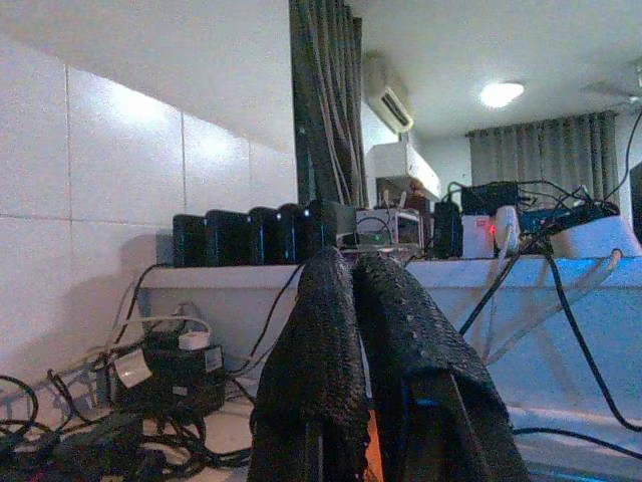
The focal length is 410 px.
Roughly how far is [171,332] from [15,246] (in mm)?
271

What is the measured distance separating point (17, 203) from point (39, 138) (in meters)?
0.118

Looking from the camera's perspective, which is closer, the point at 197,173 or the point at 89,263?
the point at 89,263

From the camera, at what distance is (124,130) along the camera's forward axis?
32.03 inches

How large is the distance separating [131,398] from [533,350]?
58.4 cm

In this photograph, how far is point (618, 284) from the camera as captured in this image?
0.474m

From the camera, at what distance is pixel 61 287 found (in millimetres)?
678

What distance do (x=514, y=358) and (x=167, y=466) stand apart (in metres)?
0.463

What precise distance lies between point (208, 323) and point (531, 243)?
55.2cm

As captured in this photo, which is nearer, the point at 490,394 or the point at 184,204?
the point at 490,394

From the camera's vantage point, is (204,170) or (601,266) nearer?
(601,266)

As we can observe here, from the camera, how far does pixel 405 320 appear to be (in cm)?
6.8

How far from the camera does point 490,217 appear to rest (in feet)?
1.896

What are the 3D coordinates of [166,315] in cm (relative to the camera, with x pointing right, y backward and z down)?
(-31.2, -80.0, 14.8)

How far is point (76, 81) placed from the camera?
2.395 ft

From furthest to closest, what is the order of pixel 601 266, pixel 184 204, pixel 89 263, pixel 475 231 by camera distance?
pixel 184 204
pixel 89 263
pixel 475 231
pixel 601 266

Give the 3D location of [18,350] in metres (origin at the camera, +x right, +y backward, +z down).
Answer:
(-0.462, -0.609, 0.167)

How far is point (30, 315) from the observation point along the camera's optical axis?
2.064ft

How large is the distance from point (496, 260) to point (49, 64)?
0.786 metres

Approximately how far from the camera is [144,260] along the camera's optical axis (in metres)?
0.835

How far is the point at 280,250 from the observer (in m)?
0.760

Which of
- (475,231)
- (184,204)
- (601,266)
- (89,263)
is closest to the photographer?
(601,266)

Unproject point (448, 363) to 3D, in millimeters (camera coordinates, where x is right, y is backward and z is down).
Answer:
(19, -62, 19)
